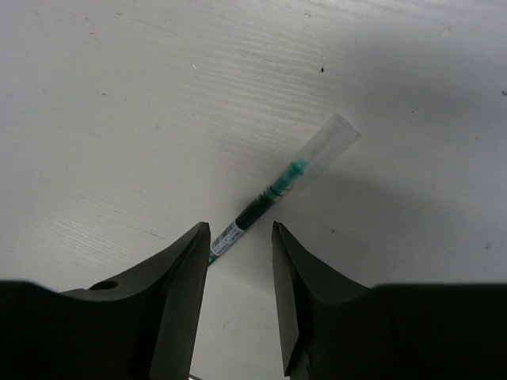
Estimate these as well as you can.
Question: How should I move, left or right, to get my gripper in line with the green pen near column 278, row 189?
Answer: Right.

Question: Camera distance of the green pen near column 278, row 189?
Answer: ~0.167 m.

